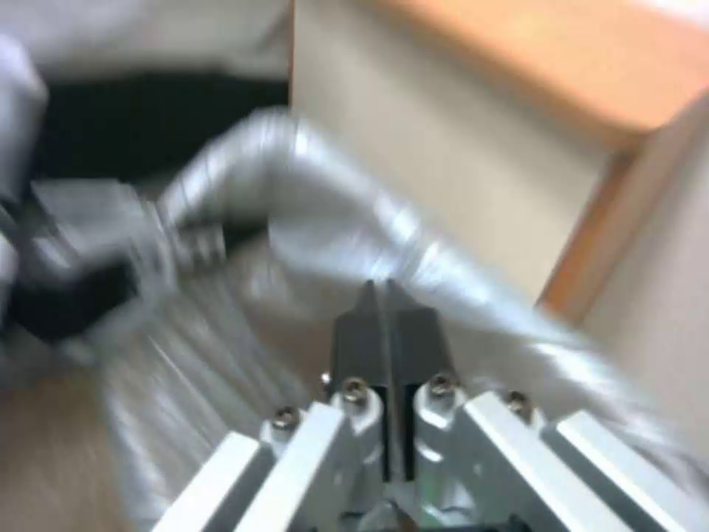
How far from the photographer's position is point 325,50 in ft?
1.322

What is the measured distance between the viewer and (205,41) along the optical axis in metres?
0.450

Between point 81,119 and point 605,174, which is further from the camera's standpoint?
point 81,119

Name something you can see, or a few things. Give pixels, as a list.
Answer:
- bag [348,214]

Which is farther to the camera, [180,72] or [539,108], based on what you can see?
[180,72]

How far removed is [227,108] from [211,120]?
27 millimetres

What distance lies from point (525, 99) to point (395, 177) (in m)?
0.151

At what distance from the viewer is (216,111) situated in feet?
1.668

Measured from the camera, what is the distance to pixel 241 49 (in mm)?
488

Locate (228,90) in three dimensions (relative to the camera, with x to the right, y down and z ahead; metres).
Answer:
(-0.178, -0.188, 0.506)

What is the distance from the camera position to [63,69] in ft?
1.177

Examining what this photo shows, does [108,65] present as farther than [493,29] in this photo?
Yes

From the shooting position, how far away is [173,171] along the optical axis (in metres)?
0.506

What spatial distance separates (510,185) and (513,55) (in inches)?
2.93

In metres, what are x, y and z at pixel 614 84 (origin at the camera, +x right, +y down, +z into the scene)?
(0.163, -0.086, 0.224)

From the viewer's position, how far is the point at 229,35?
0.467 m

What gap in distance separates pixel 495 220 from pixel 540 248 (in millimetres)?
39

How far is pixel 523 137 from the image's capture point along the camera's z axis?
0.852 ft
